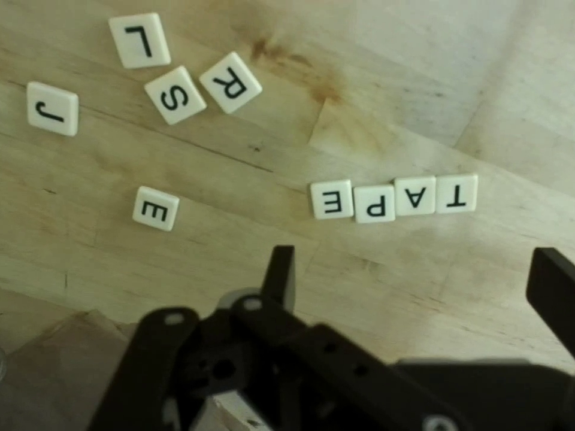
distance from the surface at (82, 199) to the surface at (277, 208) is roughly 9.3 centimetres
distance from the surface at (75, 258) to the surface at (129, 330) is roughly 5.3 centimetres
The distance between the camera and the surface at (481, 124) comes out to 18.2 centimetres.
